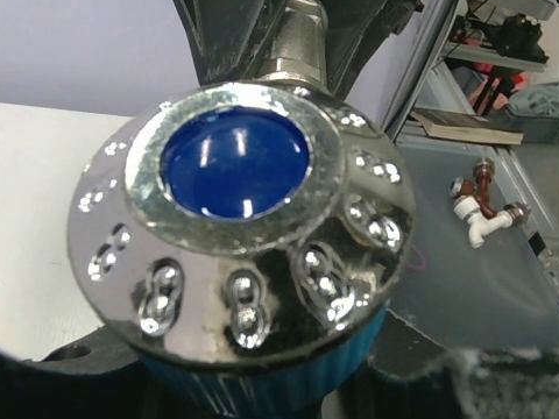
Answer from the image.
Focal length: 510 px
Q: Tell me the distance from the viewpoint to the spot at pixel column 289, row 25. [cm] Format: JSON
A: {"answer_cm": 14.8}
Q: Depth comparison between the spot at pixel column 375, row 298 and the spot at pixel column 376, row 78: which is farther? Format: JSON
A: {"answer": "spot at pixel column 376, row 78"}
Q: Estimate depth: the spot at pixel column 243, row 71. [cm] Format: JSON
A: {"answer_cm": 13.6}
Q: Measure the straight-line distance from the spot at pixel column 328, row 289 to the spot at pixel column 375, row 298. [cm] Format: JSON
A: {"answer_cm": 0.6}
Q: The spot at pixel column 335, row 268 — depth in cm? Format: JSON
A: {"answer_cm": 6.3}
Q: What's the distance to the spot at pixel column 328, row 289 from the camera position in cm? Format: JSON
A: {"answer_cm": 6.2}
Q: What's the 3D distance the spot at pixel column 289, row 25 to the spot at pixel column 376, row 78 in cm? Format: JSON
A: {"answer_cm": 74.8}
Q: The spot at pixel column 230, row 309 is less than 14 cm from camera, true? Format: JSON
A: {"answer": true}
